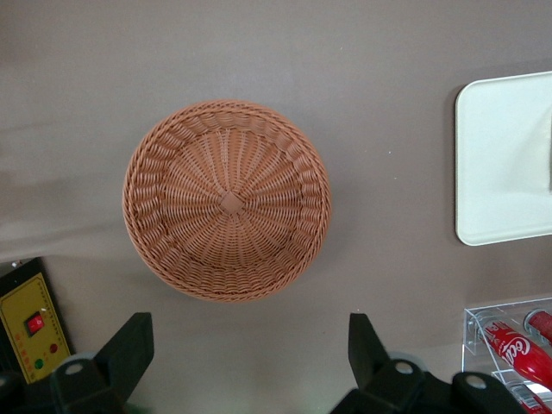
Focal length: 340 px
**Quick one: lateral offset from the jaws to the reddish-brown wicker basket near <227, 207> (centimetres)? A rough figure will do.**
left 6 cm

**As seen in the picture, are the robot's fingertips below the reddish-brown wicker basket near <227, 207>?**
yes

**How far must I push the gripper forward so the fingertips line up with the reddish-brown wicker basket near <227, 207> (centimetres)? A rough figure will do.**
36 cm

